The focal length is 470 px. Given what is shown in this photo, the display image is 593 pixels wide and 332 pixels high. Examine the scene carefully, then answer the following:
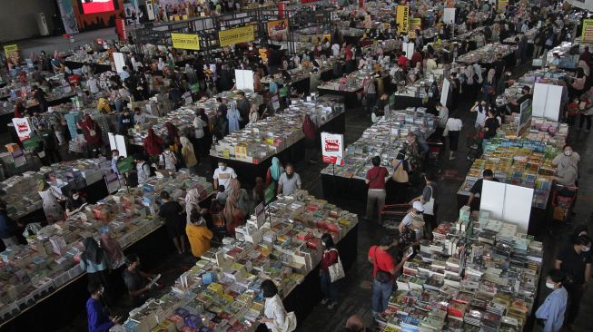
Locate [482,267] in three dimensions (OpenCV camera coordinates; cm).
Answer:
(279, 152, 710)

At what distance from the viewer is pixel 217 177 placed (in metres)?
10.7

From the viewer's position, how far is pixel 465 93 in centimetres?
1803

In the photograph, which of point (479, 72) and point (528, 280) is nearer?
point (528, 280)

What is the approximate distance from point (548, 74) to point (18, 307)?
16.4 meters

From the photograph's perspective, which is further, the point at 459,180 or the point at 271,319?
the point at 459,180

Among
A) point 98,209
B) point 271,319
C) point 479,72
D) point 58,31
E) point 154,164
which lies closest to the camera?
point 271,319

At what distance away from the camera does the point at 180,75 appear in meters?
20.7

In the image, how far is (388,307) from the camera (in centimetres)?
671

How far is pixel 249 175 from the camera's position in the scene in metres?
12.5

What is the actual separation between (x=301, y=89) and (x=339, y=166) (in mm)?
9070

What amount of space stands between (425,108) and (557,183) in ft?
15.9

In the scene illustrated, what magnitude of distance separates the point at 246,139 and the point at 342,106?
3.82 meters

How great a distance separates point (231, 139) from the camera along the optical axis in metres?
13.0

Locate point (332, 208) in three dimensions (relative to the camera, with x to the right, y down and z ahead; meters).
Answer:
(0.71, 0.82, 9.26)

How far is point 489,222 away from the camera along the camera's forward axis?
8266 mm

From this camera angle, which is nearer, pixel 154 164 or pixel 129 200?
pixel 129 200

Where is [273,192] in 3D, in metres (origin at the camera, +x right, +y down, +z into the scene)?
(-0.47, 0.55, 9.74)

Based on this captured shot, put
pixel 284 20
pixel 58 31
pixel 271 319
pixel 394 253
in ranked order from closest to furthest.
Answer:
pixel 271 319
pixel 394 253
pixel 284 20
pixel 58 31

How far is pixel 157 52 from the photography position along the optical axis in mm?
27016

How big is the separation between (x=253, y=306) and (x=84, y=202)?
5.50 m

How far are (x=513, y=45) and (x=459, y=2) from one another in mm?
18387

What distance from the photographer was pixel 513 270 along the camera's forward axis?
7.07m
